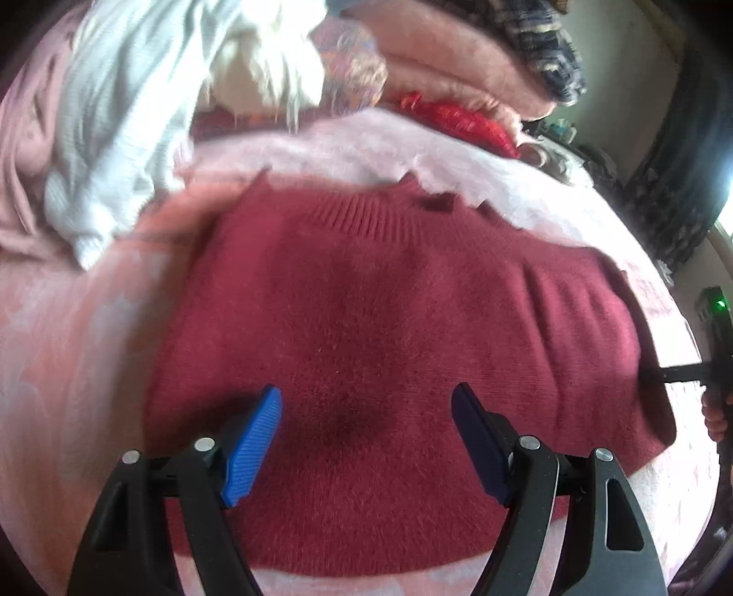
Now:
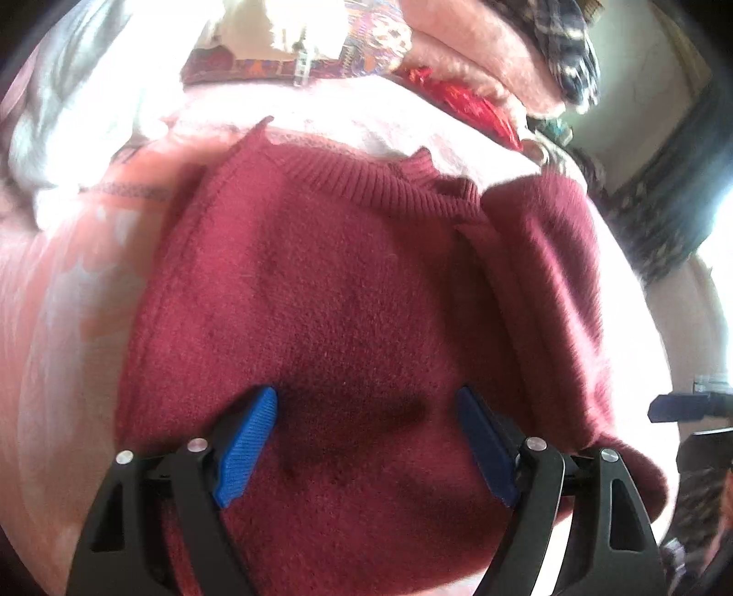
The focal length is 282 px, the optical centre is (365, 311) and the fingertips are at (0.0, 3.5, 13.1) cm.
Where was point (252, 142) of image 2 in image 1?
[256, 190]
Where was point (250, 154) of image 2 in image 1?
[255, 201]
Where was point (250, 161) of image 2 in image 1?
[254, 207]
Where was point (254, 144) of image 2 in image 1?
[258, 192]
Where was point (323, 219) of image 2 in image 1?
[316, 248]
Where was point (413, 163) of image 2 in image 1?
[400, 188]
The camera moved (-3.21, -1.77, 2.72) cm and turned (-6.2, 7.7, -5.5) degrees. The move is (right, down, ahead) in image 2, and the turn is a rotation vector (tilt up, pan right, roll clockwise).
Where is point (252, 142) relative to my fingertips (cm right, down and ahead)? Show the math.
Same point in image 1: (256, 190)
Lens distortion: too large to triangulate
Depth by eye ≈ 14.7 cm
Right of the camera ≈ -7.3 cm
Down from the camera ≈ -10.9 cm
From the fingertips = (right, down, depth) - fingertips = (-7.3, -10.9, 14.7) - (0.0, 3.5, 13.1) = (-7.3, -14.4, 1.6) cm
If I closed now, would that point be between the fingertips? no
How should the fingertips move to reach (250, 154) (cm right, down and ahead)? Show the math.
Same point in image 1: (255, 201)
Lens distortion: too large to triangulate
Depth by eye ≈ 14.4 cm
Right of the camera ≈ -7.1 cm
Down from the camera ≈ -9.7 cm
From the fingertips = (right, down, depth) - fingertips = (-7.1, -9.7, 14.4) - (0.0, 3.5, 13.1) = (-7.1, -13.2, 1.3) cm
If I closed now, would that point be between the fingertips? no
